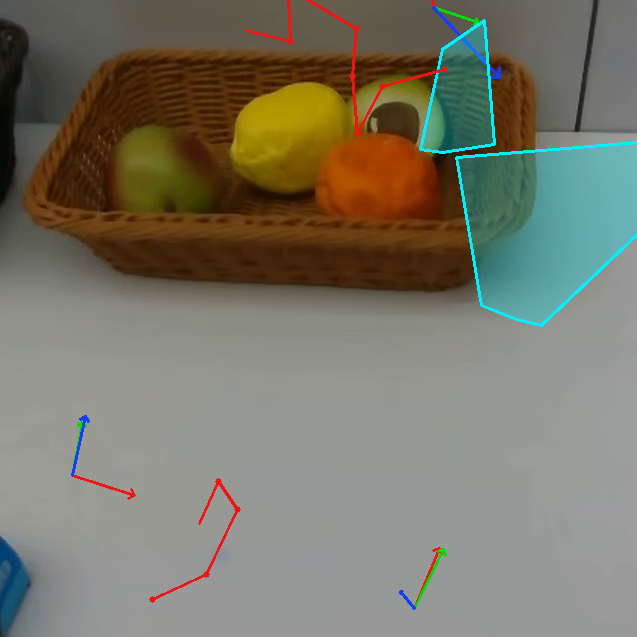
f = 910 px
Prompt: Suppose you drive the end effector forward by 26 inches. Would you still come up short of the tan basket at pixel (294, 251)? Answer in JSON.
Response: {"estimate": false}

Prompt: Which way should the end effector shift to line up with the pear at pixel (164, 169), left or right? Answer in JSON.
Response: {"estimate": "left"}

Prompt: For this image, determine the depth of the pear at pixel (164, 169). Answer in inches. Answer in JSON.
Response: {"estimate_in": 20.8}

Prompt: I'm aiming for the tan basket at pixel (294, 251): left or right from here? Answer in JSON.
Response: {"estimate": "left"}

